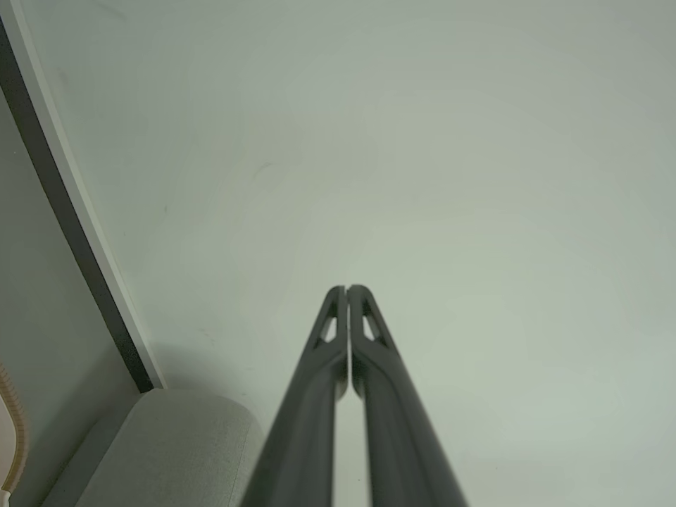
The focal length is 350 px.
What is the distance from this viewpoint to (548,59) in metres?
0.47

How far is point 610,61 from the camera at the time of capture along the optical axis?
46.1 cm

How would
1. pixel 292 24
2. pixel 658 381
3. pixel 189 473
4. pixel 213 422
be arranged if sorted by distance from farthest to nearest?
pixel 658 381 > pixel 213 422 > pixel 189 473 > pixel 292 24

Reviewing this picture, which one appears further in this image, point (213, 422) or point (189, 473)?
point (213, 422)

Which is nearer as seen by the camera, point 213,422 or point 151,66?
point 151,66

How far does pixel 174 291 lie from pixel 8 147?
13.49 inches

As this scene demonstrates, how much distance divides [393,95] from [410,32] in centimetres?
7.9

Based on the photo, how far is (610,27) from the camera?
442 millimetres

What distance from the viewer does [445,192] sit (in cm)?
56.6

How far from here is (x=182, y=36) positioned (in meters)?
0.47

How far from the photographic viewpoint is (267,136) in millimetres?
528

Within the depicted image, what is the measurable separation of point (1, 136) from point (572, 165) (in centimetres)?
86.9

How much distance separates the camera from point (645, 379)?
75.6cm

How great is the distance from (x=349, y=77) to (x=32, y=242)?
56.9 centimetres

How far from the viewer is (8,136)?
0.51m

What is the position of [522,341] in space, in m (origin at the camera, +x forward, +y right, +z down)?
(0.721, 0.396, 0.190)

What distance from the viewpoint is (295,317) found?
0.71 m

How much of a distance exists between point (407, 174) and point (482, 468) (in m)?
0.94

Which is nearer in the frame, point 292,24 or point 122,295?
point 292,24

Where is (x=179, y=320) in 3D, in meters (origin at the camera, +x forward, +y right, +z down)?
(0.720, -0.333, 0.141)

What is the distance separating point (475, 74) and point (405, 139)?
0.12 m

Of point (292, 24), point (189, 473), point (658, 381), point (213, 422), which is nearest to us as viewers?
point (292, 24)

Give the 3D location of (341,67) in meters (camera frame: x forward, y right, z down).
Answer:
(0.480, 0.006, -0.256)
